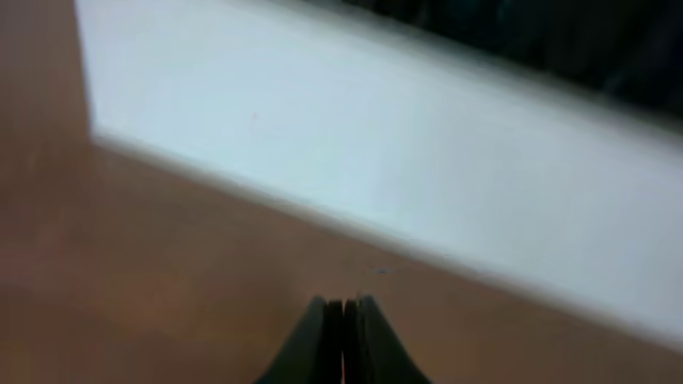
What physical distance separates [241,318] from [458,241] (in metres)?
0.433

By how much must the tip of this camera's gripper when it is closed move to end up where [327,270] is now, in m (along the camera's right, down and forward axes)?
(-0.029, 0.106, 0.525)

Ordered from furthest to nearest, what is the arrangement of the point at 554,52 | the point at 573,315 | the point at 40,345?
1. the point at 573,315
2. the point at 554,52
3. the point at 40,345

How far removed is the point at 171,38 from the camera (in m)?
0.587

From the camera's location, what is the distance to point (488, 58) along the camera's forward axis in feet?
1.692

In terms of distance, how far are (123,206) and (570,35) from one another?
758mm

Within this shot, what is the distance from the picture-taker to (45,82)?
0.595 metres

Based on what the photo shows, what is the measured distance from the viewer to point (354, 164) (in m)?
0.648

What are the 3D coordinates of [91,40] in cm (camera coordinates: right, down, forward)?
(-45.2, -27.3, 61.3)

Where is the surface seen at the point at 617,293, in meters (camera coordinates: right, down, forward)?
(0.553, 0.206, 0.693)

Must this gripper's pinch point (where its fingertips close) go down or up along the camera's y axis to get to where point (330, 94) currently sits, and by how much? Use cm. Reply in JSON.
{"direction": "up", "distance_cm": 20.0}

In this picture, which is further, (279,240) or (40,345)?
(279,240)

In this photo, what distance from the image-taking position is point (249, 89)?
0.609 metres

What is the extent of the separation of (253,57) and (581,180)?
59.3 cm

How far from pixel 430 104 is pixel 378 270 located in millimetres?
314

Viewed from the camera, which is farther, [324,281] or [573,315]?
[573,315]

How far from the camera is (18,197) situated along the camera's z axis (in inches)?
21.91

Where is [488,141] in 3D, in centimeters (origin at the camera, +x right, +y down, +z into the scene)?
(24.2, -8.6, 57.9)

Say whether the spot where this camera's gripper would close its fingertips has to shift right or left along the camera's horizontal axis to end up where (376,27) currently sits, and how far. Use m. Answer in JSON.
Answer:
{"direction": "right", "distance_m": 0.050}

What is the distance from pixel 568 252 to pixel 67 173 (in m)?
0.946

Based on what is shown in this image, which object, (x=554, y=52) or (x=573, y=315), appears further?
(x=573, y=315)

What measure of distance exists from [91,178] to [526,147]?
771mm

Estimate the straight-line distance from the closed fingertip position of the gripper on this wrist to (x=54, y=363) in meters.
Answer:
0.485

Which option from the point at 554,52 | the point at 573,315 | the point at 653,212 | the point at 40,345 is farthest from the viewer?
the point at 573,315

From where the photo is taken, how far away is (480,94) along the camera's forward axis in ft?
1.784

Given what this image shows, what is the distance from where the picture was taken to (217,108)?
0.639m

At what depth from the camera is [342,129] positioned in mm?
617
